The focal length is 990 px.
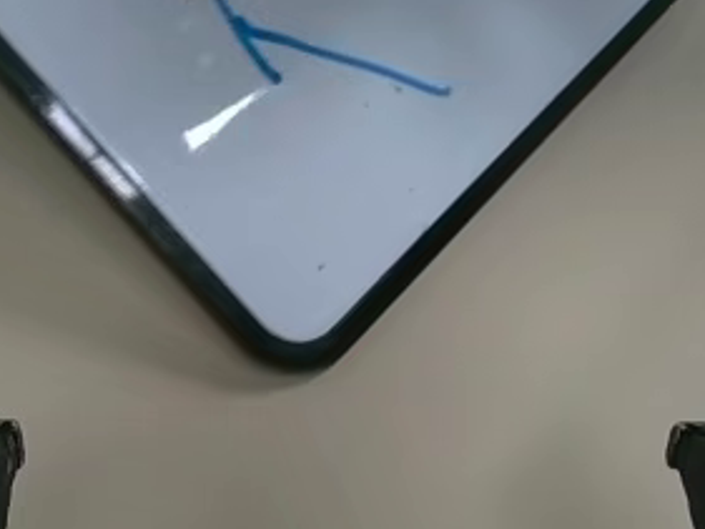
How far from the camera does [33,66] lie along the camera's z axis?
153mm

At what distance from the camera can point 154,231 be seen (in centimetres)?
15.1

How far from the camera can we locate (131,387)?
161mm

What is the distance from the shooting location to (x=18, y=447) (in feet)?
0.342

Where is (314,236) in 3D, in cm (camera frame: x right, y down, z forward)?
(-0.6, -0.4, 16.4)

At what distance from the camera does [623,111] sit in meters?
0.212

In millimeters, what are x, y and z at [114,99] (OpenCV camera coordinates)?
(-38, -26, 156)

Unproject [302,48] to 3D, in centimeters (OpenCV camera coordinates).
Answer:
(-0.9, -3.7, 17.4)

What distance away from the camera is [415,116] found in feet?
0.592

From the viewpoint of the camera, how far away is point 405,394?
0.542 ft

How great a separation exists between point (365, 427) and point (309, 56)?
64 mm

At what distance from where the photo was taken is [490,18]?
0.639ft

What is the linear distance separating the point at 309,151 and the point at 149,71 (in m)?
0.029

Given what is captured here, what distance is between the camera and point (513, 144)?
0.189m
